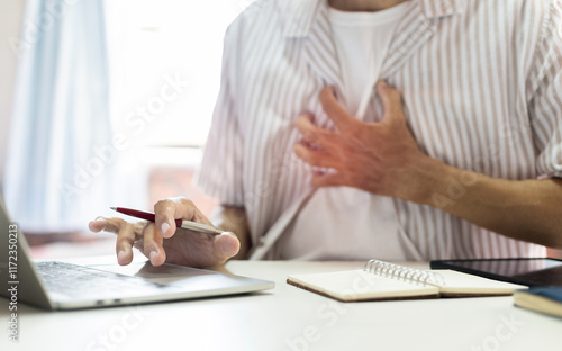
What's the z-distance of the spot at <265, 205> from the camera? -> Its depth is about 51.6 in.
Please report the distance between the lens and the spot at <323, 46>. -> Close to 50.0 in.
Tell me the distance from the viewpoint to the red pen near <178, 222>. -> Estimated at 35.2 in.
